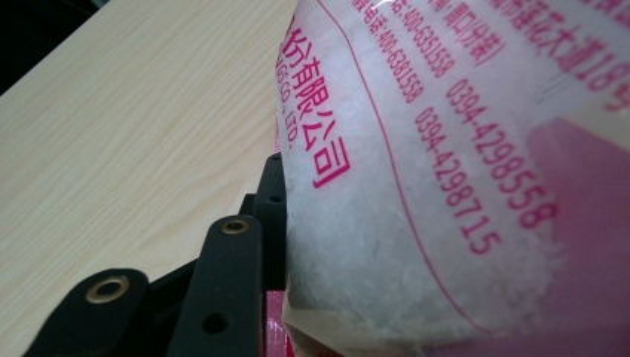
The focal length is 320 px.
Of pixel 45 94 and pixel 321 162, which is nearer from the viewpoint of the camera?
pixel 321 162

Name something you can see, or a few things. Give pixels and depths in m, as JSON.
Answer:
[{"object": "bag", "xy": [415, 186], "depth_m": 0.061}]

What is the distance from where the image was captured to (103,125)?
0.254m

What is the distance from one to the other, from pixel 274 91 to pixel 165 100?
0.308 feet

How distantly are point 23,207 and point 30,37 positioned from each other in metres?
1.487

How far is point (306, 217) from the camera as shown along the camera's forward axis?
0.261 feet

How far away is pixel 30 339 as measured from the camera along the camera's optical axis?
0.581 ft

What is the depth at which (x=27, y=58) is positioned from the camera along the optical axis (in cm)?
127.6

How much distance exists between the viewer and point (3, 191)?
26.2cm

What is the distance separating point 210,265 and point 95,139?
243 mm

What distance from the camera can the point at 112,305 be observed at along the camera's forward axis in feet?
0.185

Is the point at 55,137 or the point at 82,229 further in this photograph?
the point at 55,137

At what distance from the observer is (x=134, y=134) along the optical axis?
233mm

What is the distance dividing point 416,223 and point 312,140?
0.036m

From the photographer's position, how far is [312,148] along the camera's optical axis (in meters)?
0.083

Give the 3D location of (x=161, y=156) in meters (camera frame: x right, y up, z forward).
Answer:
(-0.100, 0.014, 0.210)

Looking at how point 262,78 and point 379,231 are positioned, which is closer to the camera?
point 379,231

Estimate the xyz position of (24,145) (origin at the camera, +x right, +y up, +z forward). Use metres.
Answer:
(-0.260, 0.030, 0.287)
